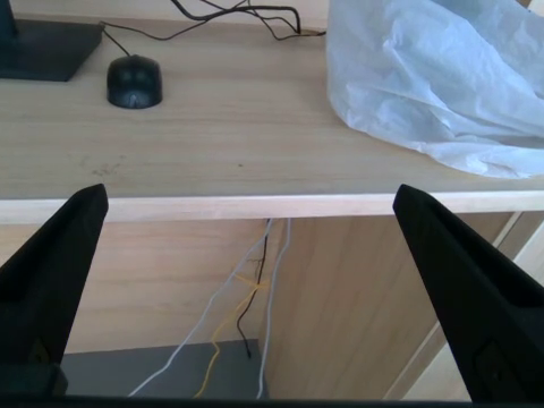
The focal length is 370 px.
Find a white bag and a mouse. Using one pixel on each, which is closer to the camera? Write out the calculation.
White bag: pixel (453, 79), depth ≈ 26.3 cm
Mouse: pixel (135, 81), depth ≈ 32.6 cm
Depths: 26.3 < 32.6
Closer: white bag
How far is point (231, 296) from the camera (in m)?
1.01
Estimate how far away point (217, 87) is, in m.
0.38
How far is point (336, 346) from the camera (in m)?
0.64
